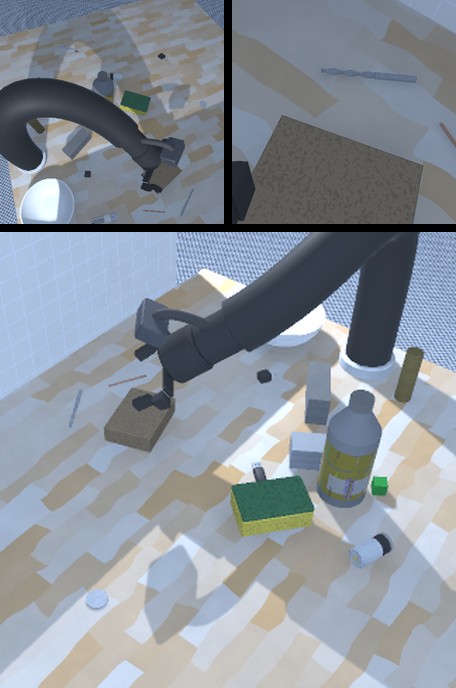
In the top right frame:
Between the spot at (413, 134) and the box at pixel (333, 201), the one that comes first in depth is the box at pixel (333, 201).
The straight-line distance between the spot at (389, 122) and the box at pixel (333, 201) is 8 cm.
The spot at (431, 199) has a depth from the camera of 17 cm.
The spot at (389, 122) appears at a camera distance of 19 cm.
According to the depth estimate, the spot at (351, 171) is 14 cm from the camera.
